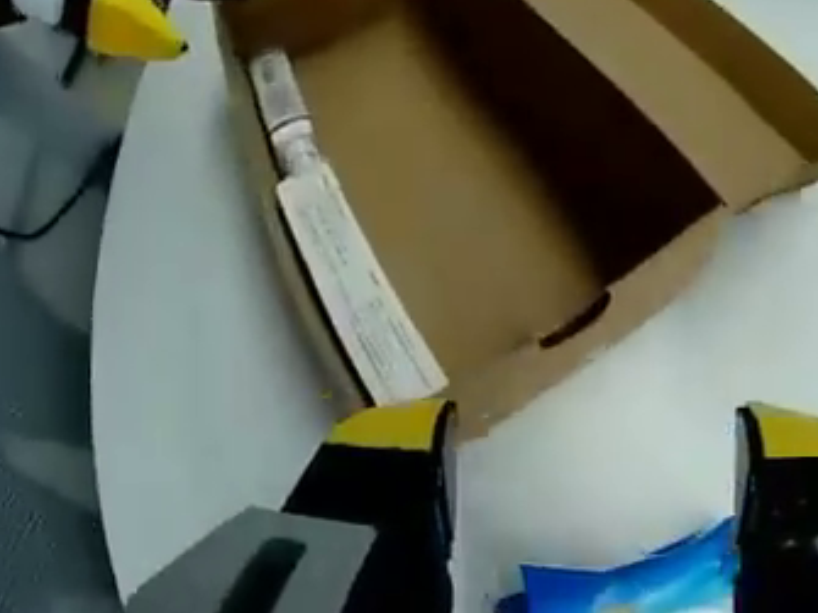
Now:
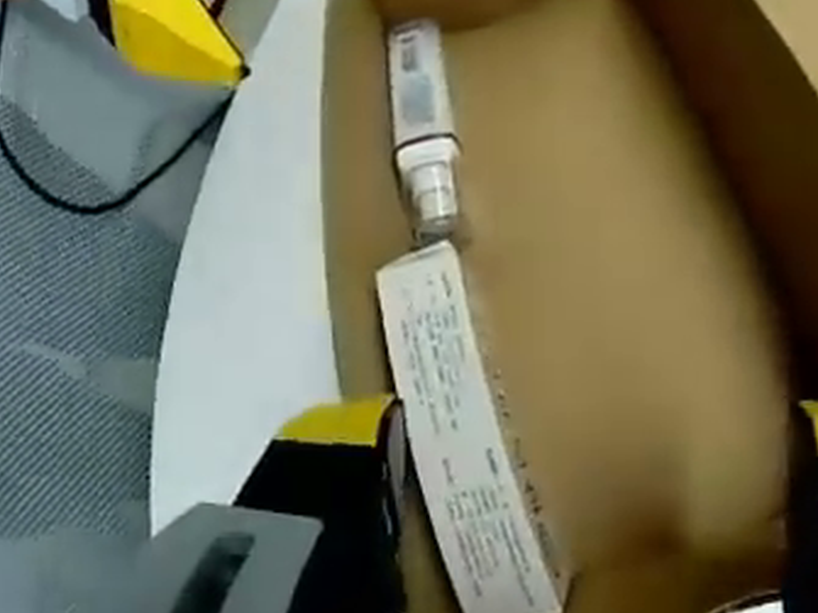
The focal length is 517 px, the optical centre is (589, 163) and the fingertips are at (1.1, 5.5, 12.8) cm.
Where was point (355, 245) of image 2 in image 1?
[259, 177]
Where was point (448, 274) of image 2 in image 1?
[327, 176]
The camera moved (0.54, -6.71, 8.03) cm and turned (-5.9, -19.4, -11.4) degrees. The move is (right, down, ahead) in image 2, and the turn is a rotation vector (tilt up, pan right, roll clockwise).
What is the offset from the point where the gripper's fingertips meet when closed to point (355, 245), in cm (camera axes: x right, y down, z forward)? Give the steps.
Match in image 1: (259, 177)
Lens distortion: too large to triangulate
Depth by eye ≈ 14.9 cm
Right of the camera ≈ -7.4 cm
Down from the camera ≈ 2.6 cm
From the fingertips = (right, down, depth) − fingertips = (-7.4, 2.6, 14.9) − (1.1, 5.5, 12.8) = (-8.5, -2.9, 2.1) cm
Between the fingers? no
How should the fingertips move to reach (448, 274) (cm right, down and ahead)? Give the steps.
Match in image 1: (327, 176)
Lens distortion: large, but it mostly cancels out here
Without the rotation = (327, 176) rotated by (5.9, 19.4, 11.4) degrees = (527, 93)
Shift in y = 93 − 274 = -181 px
Pixels from centre = 93 − 163 = -70 px
Depth = (focal length × move down − pixels from centre × move ahead) / shift = (517 × (-6.71) − (-70) × 8.03) / (-181) = (-3469.07 − (-562.1)) / (-181) = -2906.97 / (-181) = 16.1 cm
Right of the camera ≈ -4.6 cm
Down from the camera ≈ 3.6 cm
From the fingertips = (right, down, depth) − fingertips = (-4.6, 3.6, 16.1) − (1.1, 5.5, 12.8) = (-5.7, -1.9, 3.3) cm
Between the fingers? no
